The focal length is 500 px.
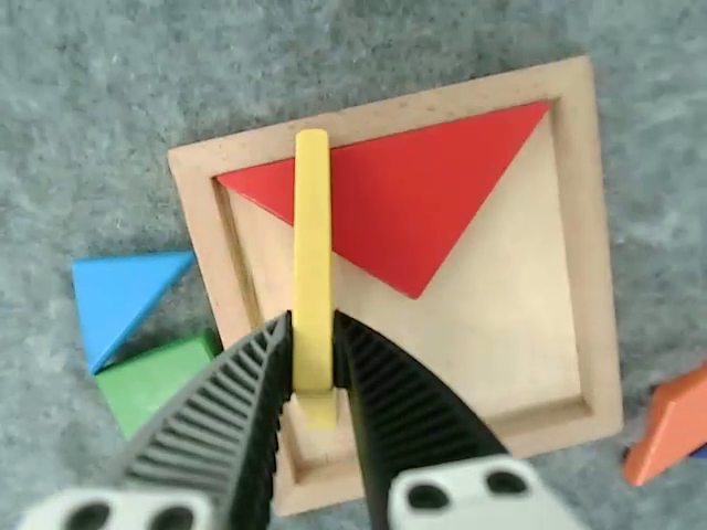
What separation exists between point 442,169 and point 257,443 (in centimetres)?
9.2

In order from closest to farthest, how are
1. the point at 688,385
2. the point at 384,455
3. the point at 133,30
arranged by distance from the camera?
the point at 384,455, the point at 133,30, the point at 688,385

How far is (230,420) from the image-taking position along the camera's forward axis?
0.293 feet

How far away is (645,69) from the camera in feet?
0.50

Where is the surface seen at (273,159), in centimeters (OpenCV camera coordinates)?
(-2.2, -3.0, 13.9)

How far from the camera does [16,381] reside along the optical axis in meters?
0.15

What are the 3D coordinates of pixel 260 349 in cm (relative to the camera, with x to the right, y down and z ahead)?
(-2.0, 1.8, 10.8)

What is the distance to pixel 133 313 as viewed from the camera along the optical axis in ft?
0.47

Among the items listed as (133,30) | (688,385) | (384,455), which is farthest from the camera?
(688,385)

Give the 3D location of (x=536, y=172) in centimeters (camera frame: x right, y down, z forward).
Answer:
(5.6, -2.9, 15.3)

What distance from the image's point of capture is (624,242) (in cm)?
16.2

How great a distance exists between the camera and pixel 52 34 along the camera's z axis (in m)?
0.14

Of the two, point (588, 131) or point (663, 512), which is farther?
point (663, 512)

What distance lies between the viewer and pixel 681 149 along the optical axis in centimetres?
15.7

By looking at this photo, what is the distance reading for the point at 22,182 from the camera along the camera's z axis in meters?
0.14

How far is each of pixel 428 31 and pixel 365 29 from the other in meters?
0.02

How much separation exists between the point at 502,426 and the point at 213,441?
0.11m

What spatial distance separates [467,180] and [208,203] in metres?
0.07

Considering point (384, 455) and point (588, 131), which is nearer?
point (384, 455)

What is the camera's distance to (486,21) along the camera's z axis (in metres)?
0.14

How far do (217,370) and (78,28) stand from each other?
10.3 centimetres

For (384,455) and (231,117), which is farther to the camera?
(231,117)

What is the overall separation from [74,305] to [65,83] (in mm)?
63
